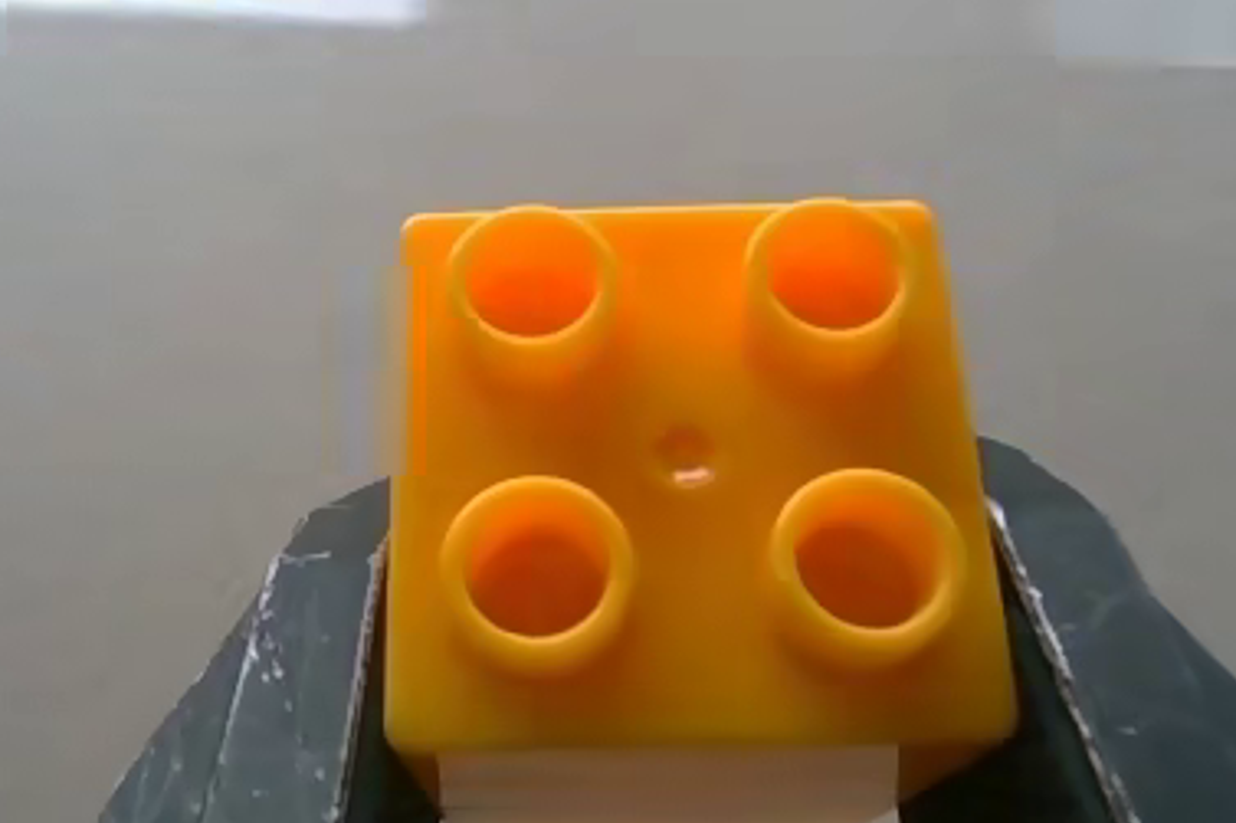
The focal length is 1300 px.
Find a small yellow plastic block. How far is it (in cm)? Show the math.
Pixel: (696, 572)
Edge pixels: (390, 524), (980, 511)
Apparent span = √((980 − 390)² + (524 − 511)²) = 590 px
Actual span ≈ 3.3 cm
Distance from the camera = focal length × actual span ÷ apparent span = 1300 × 3.3 ÷ 590 = 7.3 cm
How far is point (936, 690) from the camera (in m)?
0.068
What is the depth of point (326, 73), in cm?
20.1
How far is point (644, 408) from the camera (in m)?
0.075
